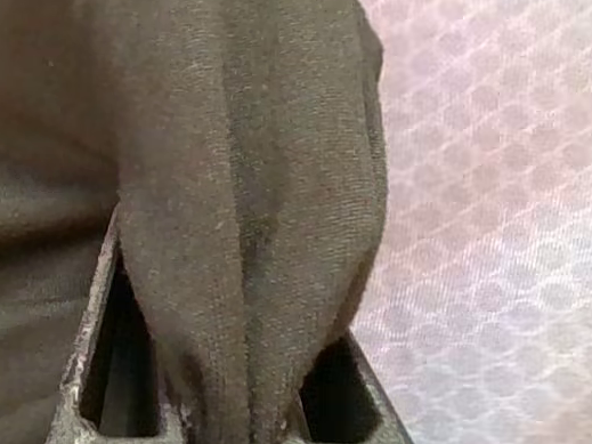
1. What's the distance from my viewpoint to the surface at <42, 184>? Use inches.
Estimated at 5.9 inches.
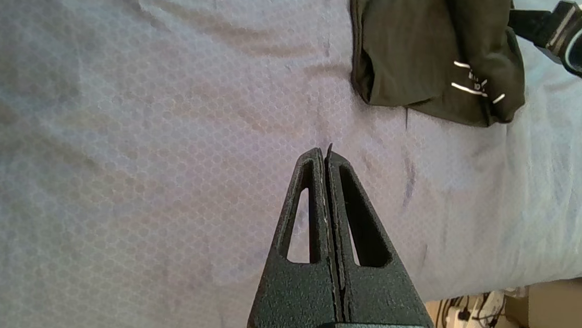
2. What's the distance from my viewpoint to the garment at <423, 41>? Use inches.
Estimated at 14.6 inches.
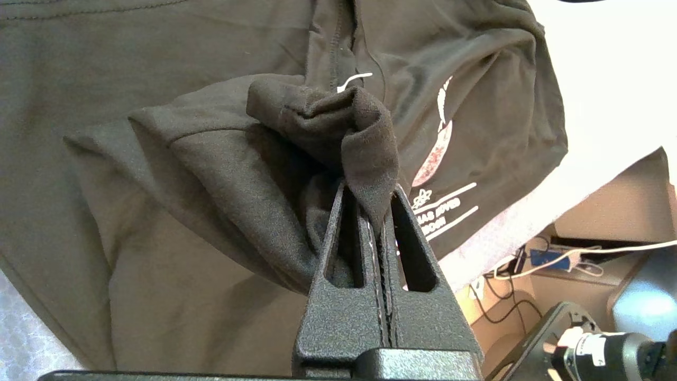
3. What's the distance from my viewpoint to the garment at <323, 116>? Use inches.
Estimated at 4.8 inches.
